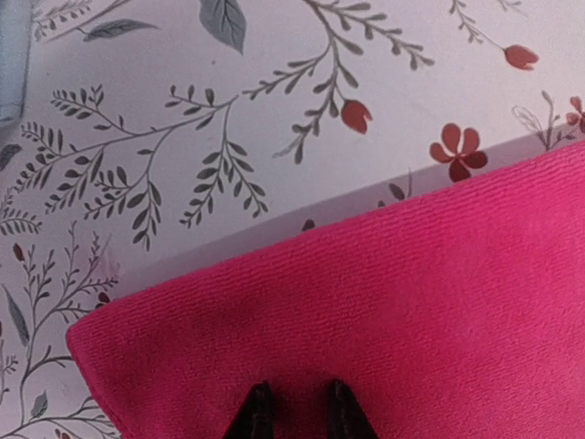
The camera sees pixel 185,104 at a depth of 10.7 centimetres.
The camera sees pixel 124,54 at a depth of 11.4 centimetres.
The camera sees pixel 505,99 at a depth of 8.5 centimetres.
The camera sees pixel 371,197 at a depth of 9.4 centimetres.
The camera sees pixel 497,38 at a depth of 8.5 centimetres.
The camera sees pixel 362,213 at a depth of 9.4 centimetres.
